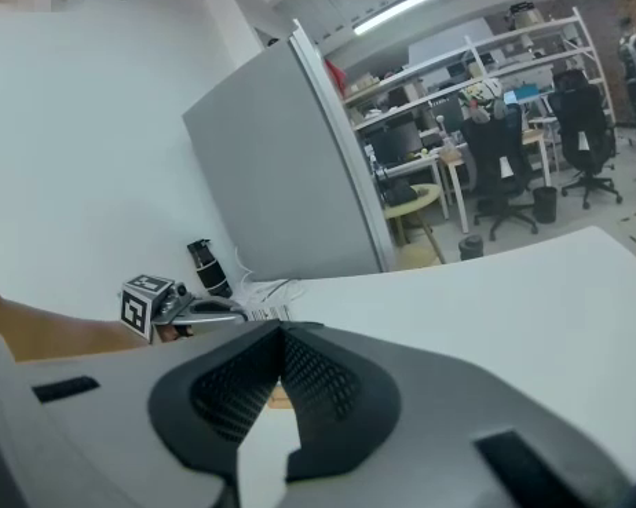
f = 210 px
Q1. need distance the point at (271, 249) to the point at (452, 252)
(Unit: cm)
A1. ~171.3 cm

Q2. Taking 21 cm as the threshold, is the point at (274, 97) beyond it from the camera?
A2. Yes

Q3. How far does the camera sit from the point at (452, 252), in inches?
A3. ~69.8 in

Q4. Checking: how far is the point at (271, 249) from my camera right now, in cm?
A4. ~75.2 cm

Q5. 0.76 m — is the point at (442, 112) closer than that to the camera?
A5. No

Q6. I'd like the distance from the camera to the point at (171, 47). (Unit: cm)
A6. ~58.2 cm

